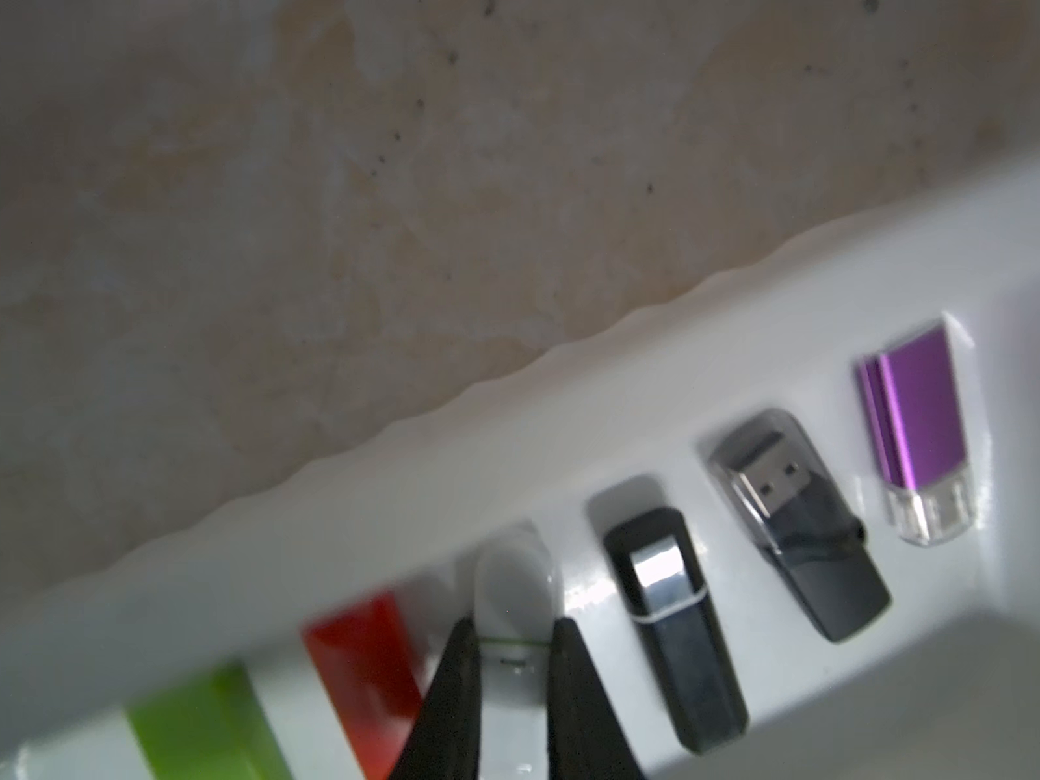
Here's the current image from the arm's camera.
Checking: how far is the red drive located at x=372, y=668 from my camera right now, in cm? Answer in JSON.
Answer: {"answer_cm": 9.1}
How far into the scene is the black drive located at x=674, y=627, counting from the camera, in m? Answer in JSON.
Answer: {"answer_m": 0.090}
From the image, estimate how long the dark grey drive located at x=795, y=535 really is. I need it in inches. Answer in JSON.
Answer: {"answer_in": 2.0}
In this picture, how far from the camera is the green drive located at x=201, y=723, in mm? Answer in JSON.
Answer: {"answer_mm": 86}
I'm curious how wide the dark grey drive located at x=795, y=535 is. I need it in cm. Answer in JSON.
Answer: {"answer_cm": 2.0}
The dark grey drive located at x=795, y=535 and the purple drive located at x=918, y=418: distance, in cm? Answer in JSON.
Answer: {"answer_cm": 3.4}
